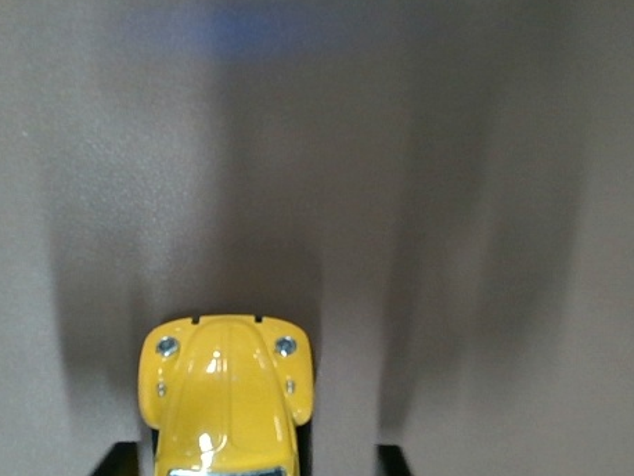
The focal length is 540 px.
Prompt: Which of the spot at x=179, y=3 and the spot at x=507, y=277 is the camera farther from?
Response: Probably the spot at x=507, y=277.

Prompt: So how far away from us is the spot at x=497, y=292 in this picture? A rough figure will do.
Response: About 163 mm from the camera.

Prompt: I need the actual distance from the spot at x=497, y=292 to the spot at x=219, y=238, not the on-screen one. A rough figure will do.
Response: 84 mm or so.

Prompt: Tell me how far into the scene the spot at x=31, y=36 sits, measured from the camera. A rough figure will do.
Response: Looks like 136 mm.

